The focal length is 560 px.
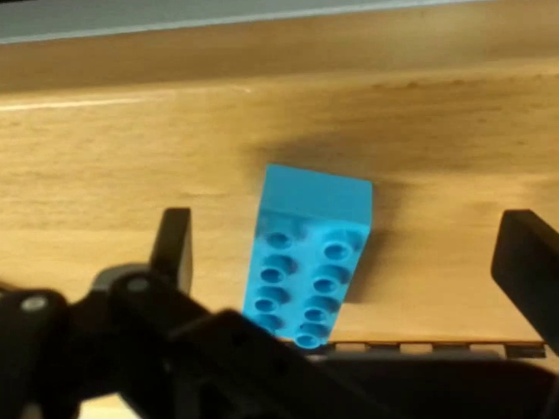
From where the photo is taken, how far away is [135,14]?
206 mm

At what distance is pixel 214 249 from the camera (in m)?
0.223

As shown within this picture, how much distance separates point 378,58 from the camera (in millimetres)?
172

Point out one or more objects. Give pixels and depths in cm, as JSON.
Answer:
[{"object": "blue brick", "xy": [299, 232], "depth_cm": 18.1}]

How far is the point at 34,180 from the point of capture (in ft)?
0.672

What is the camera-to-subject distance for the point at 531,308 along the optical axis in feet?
0.481

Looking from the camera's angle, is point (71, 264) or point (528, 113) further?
point (71, 264)

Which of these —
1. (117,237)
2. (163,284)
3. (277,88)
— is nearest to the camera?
(163,284)

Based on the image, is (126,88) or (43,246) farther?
(43,246)

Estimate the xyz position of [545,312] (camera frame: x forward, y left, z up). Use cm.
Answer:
(14.0, -6.4, -2.5)

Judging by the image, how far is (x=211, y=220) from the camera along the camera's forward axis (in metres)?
0.212

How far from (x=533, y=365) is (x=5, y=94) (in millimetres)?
174

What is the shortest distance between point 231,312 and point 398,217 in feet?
0.394

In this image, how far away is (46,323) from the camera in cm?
9.7

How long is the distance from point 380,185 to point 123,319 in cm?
11.3

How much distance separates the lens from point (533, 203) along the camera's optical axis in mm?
194

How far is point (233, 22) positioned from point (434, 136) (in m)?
0.079

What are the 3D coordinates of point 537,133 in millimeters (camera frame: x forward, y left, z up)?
(176, -78, 23)
